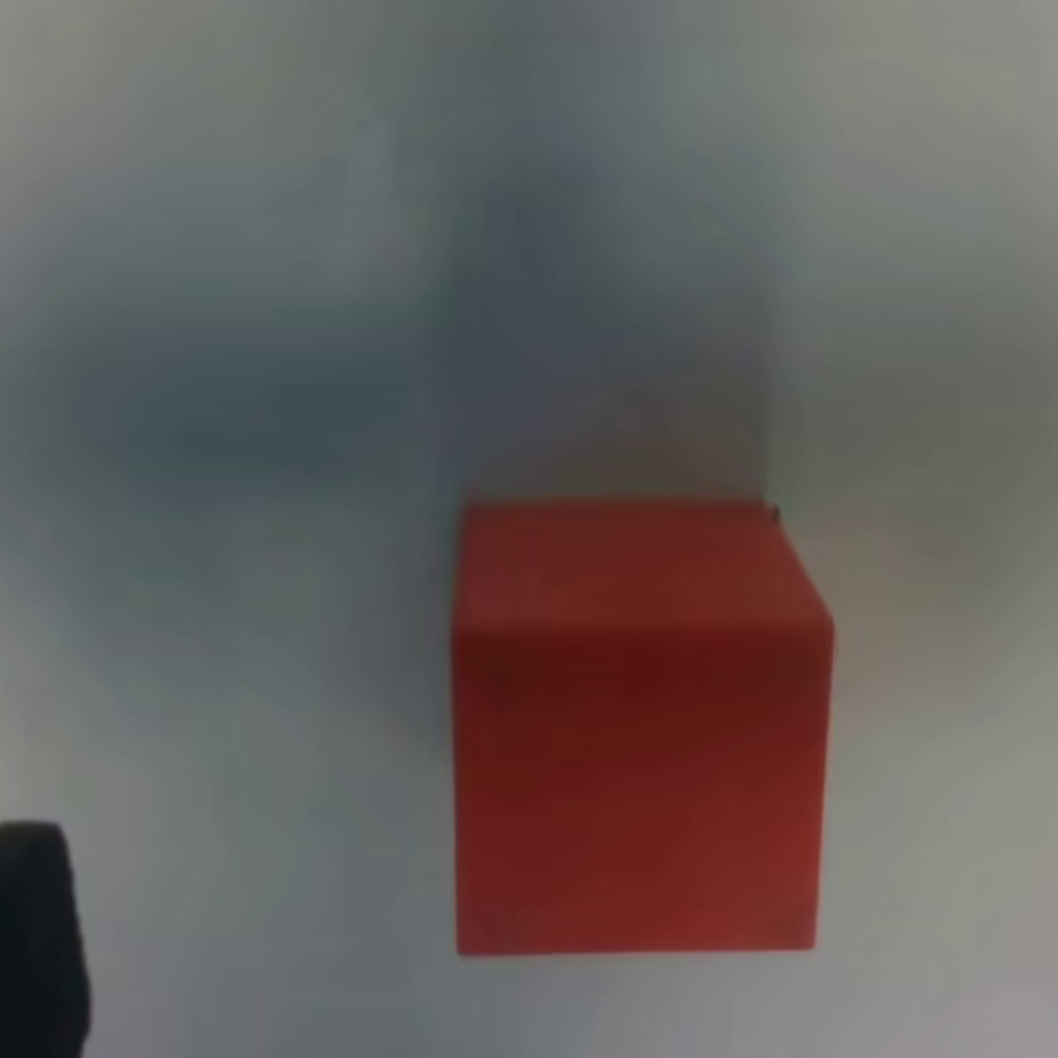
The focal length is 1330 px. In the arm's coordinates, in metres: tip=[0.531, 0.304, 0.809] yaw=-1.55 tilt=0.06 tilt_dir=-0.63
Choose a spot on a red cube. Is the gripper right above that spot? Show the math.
Red cube: pixel (640, 730)
Where the gripper would land: (584, 727)
Error right in the picture: about 0.007 m
Error up in the picture: about -0.001 m
Picture right, in the arm's axes = (cos(yaw), sin(yaw)) = (cos(-1.55), sin(-1.55)) = (0.021, -1.000)
Picture up, in the arm's axes = (-sin(yaw), cos(yaw)) = (1.000, 0.021)
Move = error right * picture right + error up * picture up = 0.007 * (0.021, -1.000) + (-0.001) * (1.000, 0.021) = (-0.001, -0.007) m
Goal = tip + move = (0.531, 0.304) + (-0.001, -0.007) = (0.530, 0.297) m
Length of the move = sqrt((-0.001)^2 + (-0.007)^2) = 0.007 m
Lined up (within 0.02 m)? 0.007 < 0.02, so yes
